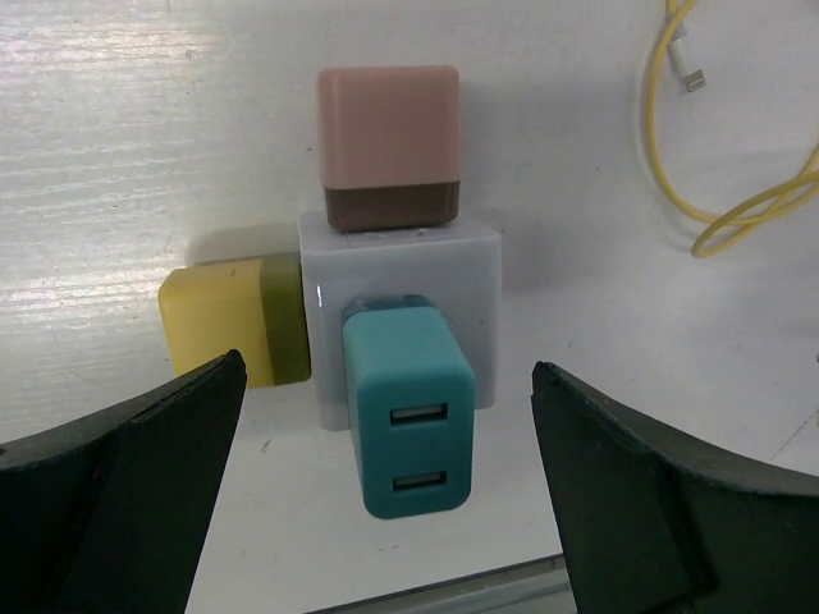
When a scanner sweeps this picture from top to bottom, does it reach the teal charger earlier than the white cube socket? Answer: No
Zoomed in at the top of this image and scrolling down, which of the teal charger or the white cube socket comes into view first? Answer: The white cube socket
